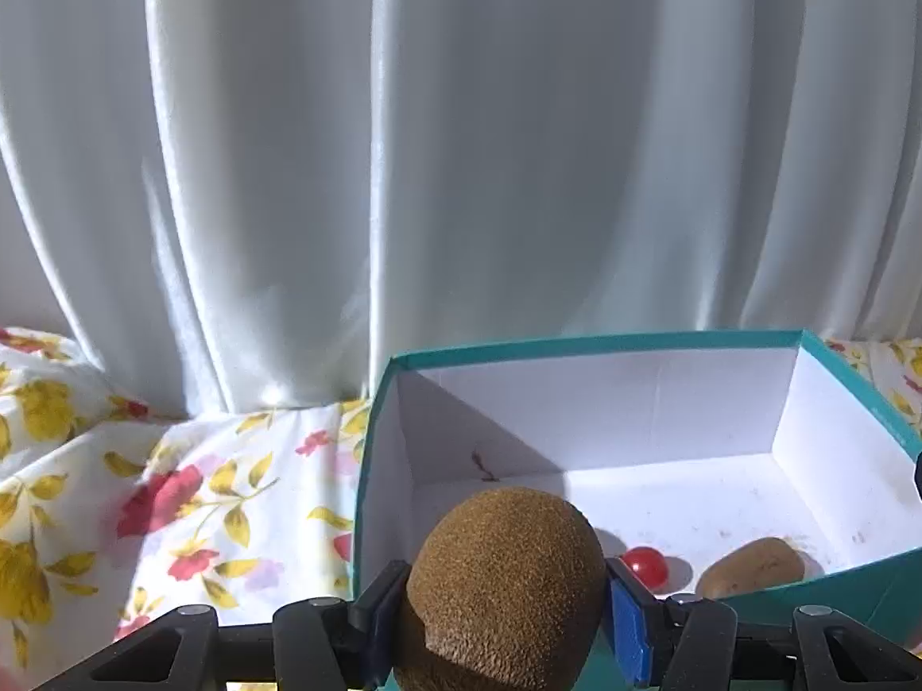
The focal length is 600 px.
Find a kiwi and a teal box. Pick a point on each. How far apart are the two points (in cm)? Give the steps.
Kiwi: at (505, 587), depth ≈ 11.6 cm
Teal box: at (691, 444), depth ≈ 42.8 cm
Gap across the image ≈ 14.2 cm
Depth gap = 42.8 - 11.6 = 31.2 cm
Total distance = sqrt(gap across the image^2 + depth gap^2) = sqrt(14.2^2 + 31.2^2) = 34.3 cm
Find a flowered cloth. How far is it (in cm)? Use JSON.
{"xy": [37, 515], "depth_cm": 33.6}
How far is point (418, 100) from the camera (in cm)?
36.5
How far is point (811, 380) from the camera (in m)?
0.378
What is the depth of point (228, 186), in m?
0.381
